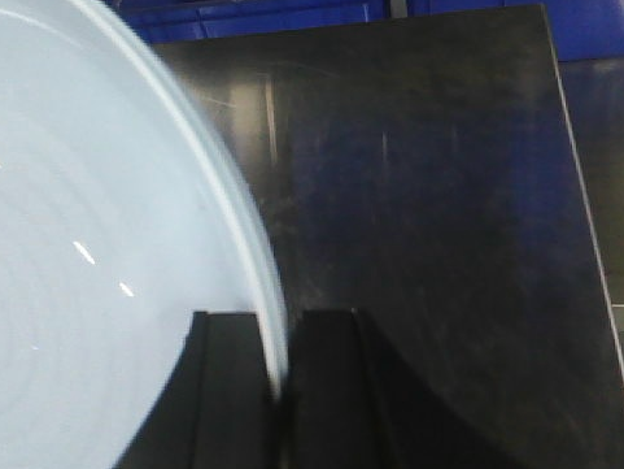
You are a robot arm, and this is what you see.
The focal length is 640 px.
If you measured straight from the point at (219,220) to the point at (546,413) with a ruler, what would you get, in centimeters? Approx. 20.7 centimeters.
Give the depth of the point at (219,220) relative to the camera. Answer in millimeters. Approx. 117 millimeters.
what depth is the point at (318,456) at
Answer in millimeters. Approx. 81 millimeters.
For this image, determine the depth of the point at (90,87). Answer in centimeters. Approx. 13.8 centimeters.
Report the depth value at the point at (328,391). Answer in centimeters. Approx. 9.2 centimeters.
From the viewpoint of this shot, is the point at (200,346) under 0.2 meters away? Yep.
